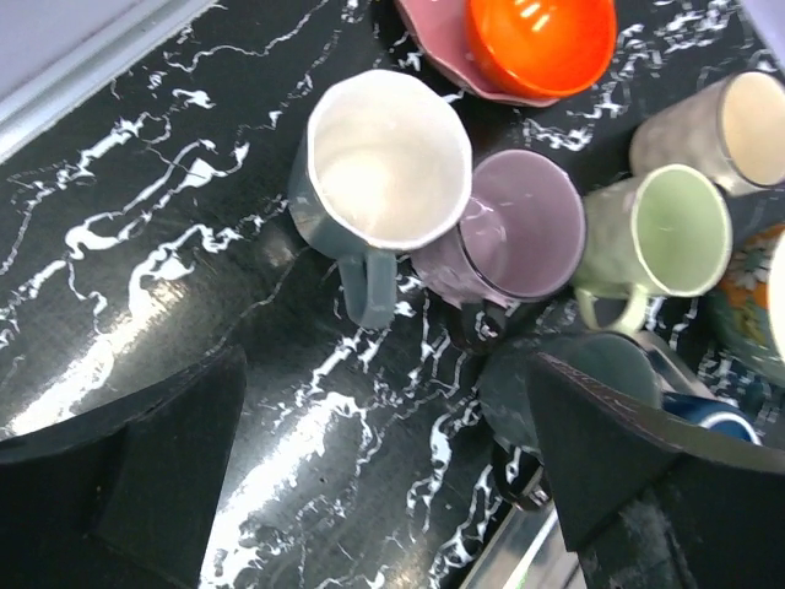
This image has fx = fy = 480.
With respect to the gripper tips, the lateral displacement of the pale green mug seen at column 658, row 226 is 19.7 cm right.
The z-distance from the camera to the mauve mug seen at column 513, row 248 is 34.5 cm.
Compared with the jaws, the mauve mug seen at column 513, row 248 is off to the right.
